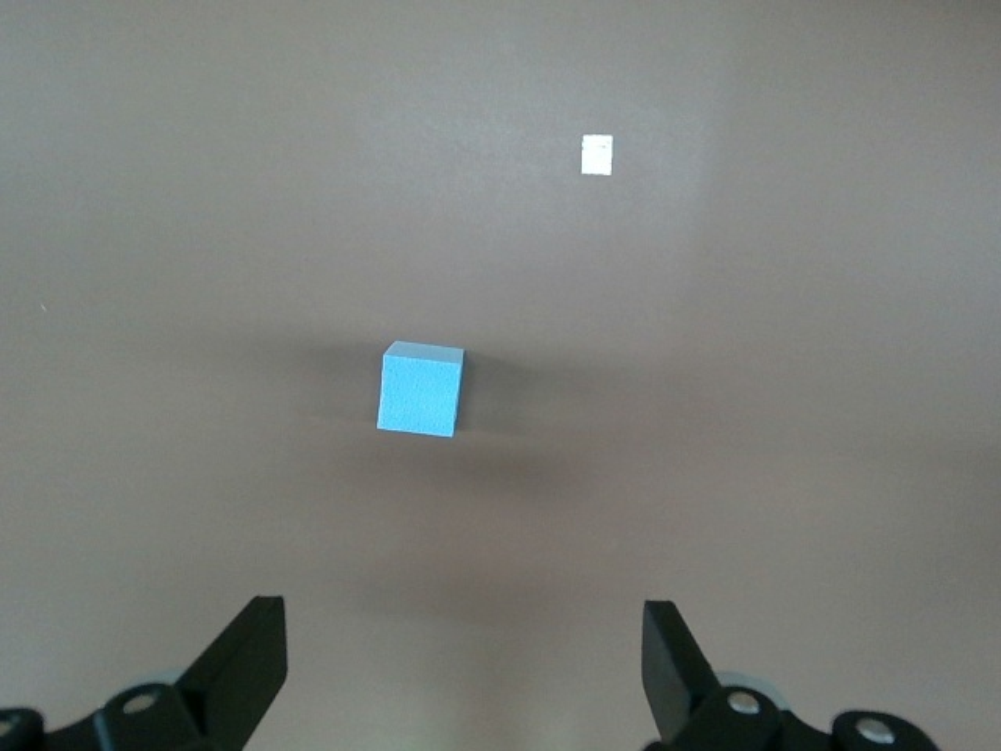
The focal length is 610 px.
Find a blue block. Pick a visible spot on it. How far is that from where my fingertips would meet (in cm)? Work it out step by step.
Where the fingertips would meet: pixel (467, 611), depth ~ 16.4 cm
Blue block: pixel (423, 374), depth ~ 46.4 cm
Ahead = object depth - fingertip depth = 46.4 - 16.4 = 30.0 cm
Right of the fingertips ~ -5.3 cm
Down from the fingertips ~ -6.8 cm
Distance = sqrt(ahead**2 + right**2 + down**2) = sqrt(30.0**2 + (-5.3)**2 + (-6.8)**2) = 31.2 cm
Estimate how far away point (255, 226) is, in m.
0.494
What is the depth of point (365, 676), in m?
0.601
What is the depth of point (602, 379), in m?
0.533
